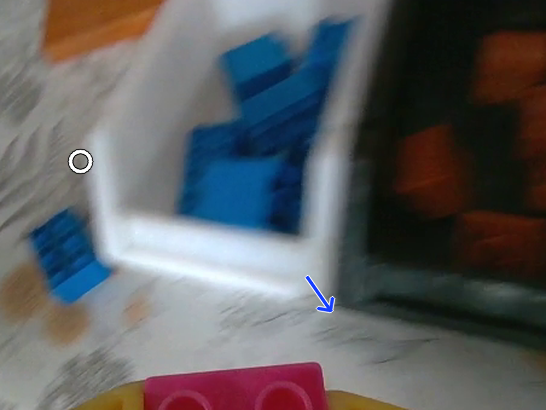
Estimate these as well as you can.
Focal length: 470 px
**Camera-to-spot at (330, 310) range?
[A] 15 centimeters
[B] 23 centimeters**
[B]

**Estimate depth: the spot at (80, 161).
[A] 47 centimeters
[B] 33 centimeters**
[B]

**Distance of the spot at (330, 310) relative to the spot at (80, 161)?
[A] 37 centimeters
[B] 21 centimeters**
[B]

